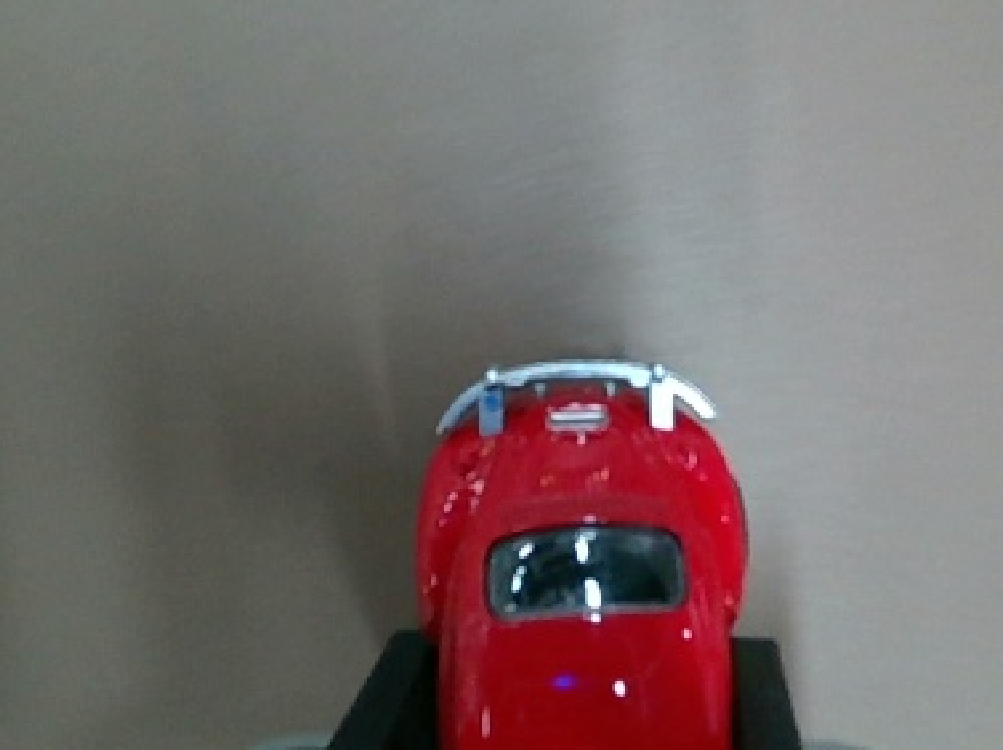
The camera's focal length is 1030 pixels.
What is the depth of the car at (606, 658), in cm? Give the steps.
Physical size ≈ 3.6 cm
Edges: (440, 658), (730, 658)
Apparent size = 730 - 440 = 290 px
Depth = focal length · physical size / apparent size = 1030 · 3.6 / 290 = 12.8 cm
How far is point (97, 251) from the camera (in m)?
0.153
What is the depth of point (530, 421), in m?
0.148
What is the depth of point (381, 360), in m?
0.161
